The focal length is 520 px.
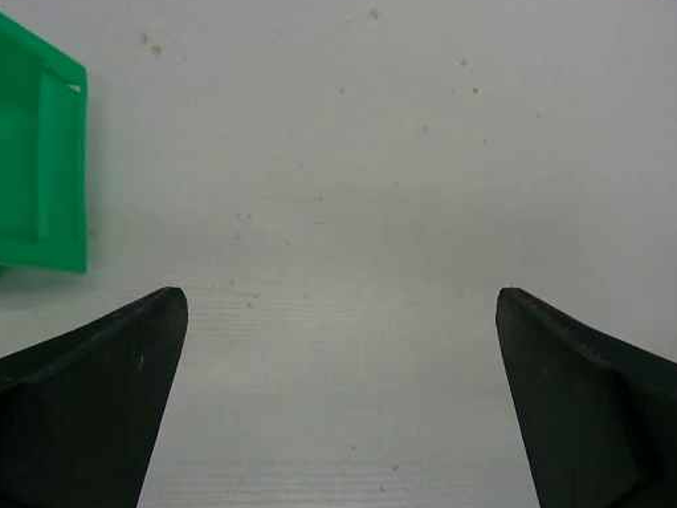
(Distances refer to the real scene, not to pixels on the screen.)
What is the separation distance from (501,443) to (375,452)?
0.341 ft

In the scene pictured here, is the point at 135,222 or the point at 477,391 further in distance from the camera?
the point at 477,391

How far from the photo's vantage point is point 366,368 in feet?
1.165

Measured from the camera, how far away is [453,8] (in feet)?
1.518

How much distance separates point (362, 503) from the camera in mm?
334

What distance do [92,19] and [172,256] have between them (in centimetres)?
16.7

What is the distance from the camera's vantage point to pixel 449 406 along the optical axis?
1.219 feet

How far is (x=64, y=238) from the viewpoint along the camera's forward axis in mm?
271

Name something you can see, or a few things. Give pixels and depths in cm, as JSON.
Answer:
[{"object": "green bin", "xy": [13, 182], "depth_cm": 30.2}]

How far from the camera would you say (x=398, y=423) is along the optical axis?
1.162 feet

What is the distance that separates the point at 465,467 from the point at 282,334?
6.41 inches

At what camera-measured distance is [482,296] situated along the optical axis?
0.403 meters

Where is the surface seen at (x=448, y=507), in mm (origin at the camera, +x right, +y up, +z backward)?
(76, -174, -354)

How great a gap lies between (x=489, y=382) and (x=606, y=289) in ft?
0.523

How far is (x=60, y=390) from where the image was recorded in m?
0.092

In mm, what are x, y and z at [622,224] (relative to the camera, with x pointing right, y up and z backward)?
(275, 28, -484)

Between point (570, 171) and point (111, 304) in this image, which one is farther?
point (570, 171)

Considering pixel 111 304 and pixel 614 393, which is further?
pixel 111 304
